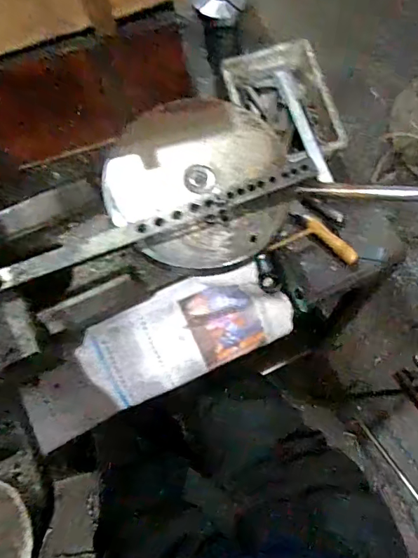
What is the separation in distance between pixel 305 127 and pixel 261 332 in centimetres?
27.8

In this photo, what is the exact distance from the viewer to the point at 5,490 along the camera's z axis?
0.369 metres

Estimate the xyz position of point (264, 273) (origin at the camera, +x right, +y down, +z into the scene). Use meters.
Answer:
(0.072, -0.006, 0.589)

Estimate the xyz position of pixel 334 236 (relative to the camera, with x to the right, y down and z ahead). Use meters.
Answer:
(0.163, -0.054, 0.584)

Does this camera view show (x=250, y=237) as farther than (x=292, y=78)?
No

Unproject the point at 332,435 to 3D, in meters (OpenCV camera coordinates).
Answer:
(0.161, 0.204, 0.563)

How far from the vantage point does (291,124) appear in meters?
0.636

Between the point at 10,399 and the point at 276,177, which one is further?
the point at 276,177

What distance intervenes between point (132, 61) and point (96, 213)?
169 mm

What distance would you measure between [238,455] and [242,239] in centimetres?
27.2

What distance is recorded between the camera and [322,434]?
0.564 m

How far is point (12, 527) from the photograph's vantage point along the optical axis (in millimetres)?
361

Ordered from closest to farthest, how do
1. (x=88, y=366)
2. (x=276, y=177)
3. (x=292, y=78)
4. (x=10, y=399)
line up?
(x=10, y=399) < (x=276, y=177) < (x=88, y=366) < (x=292, y=78)

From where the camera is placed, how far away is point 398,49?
5.150 feet

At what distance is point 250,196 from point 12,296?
245 mm

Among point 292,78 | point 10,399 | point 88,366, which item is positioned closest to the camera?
point 10,399

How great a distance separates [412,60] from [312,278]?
1.300 m

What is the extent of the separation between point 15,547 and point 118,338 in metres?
0.239

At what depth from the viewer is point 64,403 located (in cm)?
54.6

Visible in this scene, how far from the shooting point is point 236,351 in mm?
559

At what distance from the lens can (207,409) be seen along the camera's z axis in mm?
582

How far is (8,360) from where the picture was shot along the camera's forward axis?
430 mm
